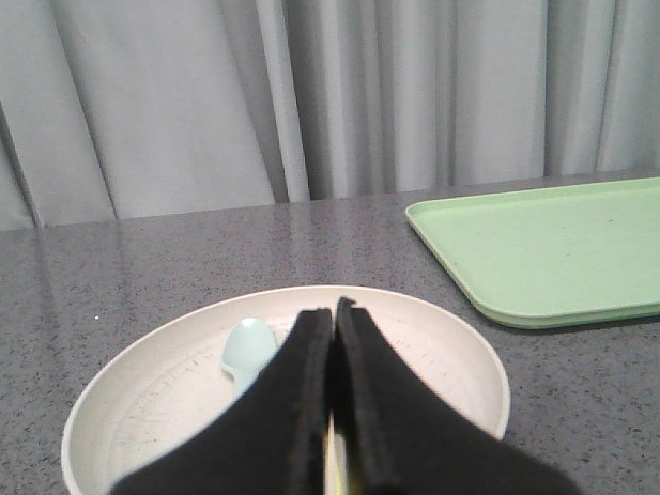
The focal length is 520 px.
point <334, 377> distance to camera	116 millimetres.
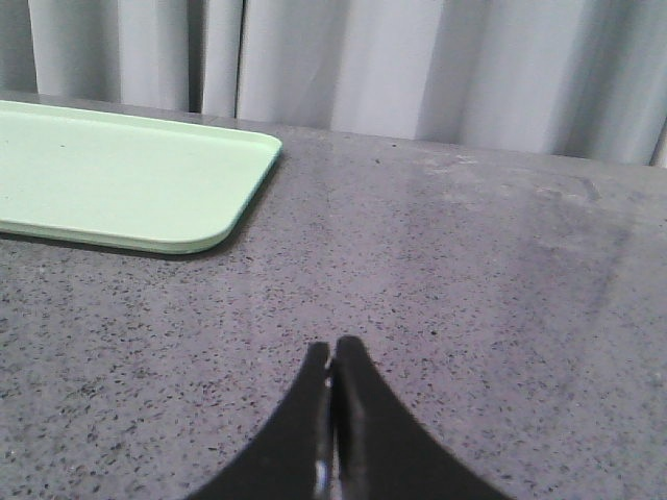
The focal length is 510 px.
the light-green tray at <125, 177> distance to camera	423 millimetres.
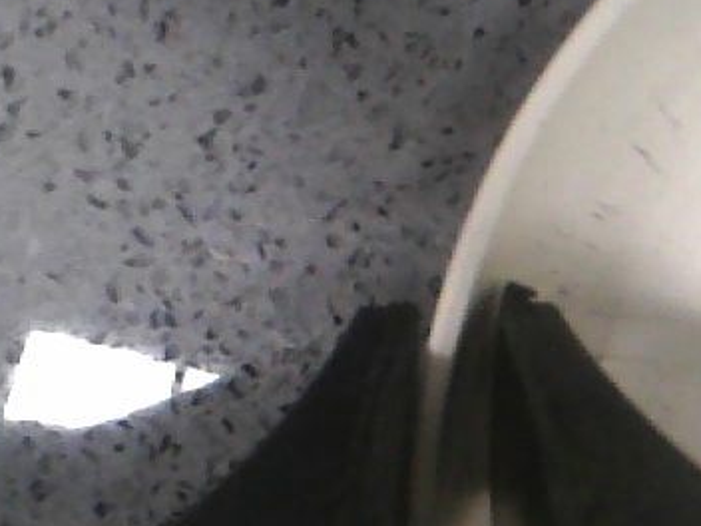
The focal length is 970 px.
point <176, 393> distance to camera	139 millimetres.
